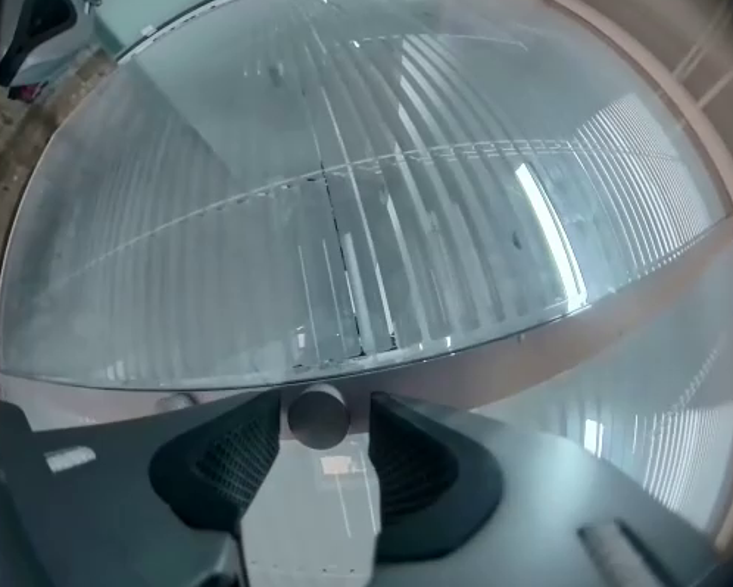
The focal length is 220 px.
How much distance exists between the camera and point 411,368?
0.115 m

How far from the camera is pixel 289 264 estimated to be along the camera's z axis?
0.153 metres

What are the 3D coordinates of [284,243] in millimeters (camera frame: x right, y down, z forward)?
(-61, -38, 156)

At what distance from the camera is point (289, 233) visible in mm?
158

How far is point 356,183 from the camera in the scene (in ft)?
0.545

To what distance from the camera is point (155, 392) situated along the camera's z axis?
106mm

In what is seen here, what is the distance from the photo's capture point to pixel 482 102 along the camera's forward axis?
0.652ft

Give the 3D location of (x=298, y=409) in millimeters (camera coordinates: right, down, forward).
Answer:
(-32, 57, 98)

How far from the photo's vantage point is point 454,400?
109 millimetres

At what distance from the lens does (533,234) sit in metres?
0.158

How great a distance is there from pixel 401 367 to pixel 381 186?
0.133 metres

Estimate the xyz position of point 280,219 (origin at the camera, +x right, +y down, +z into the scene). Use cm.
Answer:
(-6.7, -5.9, 16.2)

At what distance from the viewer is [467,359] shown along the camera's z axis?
11.6 centimetres
